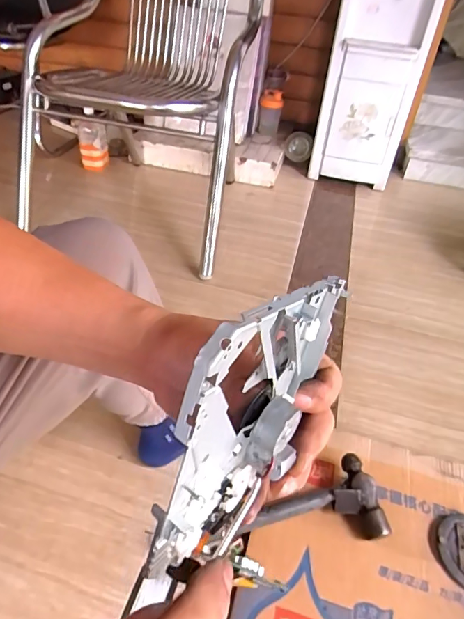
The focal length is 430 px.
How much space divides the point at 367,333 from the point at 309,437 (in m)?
0.844

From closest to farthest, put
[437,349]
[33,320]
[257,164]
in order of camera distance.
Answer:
[33,320] → [437,349] → [257,164]

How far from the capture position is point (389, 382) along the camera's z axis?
934 mm

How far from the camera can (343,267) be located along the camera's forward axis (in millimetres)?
1255

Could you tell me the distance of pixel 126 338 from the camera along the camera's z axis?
0.952 feet

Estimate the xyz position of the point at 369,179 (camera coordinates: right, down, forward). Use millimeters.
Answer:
(529, -505, 1603)

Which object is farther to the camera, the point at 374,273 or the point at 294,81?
the point at 294,81

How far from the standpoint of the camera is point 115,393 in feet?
1.732

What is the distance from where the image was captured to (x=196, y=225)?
1.300 m

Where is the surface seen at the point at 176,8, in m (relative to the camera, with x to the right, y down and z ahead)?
(-0.170, -0.920, 1.220)

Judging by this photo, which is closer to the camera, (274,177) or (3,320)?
(3,320)

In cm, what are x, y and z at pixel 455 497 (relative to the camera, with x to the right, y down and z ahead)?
(37.0, 30.7, 74.7)

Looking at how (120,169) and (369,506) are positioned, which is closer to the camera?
(369,506)

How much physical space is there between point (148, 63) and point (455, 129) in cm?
141.7

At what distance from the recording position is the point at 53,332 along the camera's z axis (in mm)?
302

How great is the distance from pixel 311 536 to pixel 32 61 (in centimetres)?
118.5

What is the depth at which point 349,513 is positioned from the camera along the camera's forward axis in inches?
27.35

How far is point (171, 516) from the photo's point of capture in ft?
0.566

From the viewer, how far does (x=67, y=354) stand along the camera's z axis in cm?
31.7

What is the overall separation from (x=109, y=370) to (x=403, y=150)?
5.979 ft

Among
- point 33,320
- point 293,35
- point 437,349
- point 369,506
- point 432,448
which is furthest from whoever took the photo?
point 293,35

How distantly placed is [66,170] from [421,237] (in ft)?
4.173

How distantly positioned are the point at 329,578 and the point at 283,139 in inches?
57.29
